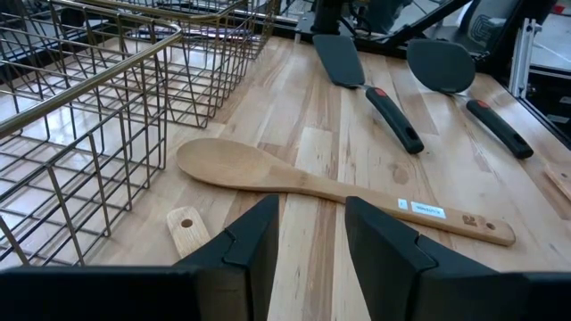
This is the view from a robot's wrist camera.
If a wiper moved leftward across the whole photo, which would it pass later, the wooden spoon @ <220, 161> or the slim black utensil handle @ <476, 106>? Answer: The wooden spoon
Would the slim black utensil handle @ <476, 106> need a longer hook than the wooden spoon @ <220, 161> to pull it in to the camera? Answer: Yes
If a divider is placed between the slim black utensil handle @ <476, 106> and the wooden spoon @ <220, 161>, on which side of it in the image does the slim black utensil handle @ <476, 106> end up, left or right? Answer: Right
